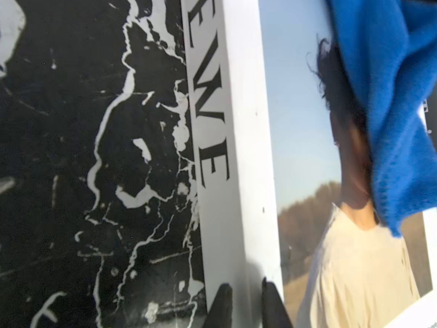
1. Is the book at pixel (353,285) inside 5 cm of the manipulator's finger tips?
No
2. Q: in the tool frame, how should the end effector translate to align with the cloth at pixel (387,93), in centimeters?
Needs 7 cm right and 6 cm up to point at the cloth at pixel (387,93).
